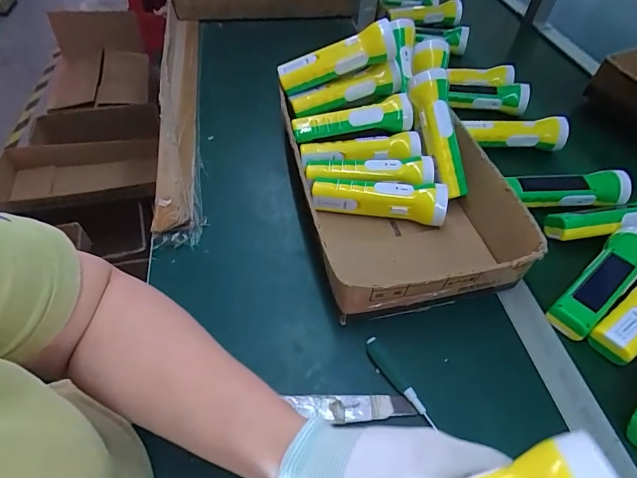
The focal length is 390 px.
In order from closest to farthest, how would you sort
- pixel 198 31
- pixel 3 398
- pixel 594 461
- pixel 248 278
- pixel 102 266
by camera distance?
pixel 594 461 < pixel 3 398 < pixel 102 266 < pixel 248 278 < pixel 198 31

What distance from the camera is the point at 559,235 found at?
1.643ft

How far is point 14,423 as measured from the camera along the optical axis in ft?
0.62

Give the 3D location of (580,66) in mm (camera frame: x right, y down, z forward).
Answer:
(702, -462, 1044)

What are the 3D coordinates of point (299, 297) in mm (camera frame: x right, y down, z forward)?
(-21, 67, 444)

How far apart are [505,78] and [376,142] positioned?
364 millimetres

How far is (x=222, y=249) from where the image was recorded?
485 millimetres

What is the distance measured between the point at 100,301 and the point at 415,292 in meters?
0.27

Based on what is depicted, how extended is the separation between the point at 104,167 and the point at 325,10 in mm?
846

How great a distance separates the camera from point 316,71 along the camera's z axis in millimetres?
578

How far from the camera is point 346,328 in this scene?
41.9 cm

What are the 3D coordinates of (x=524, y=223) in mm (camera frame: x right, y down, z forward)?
(232, -17, 436)

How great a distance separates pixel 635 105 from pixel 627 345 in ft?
1.70

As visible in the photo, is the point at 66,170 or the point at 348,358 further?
the point at 66,170

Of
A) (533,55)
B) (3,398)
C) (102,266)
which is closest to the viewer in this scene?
(3,398)

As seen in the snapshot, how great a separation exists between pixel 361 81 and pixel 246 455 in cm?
52.3

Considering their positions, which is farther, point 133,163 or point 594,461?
point 133,163

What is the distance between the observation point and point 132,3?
6.137ft

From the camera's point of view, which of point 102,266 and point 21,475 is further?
point 102,266

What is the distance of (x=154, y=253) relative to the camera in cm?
47.9

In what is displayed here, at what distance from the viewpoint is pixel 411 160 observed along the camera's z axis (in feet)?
1.71

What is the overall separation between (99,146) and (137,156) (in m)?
0.12

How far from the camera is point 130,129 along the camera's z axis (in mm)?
1449
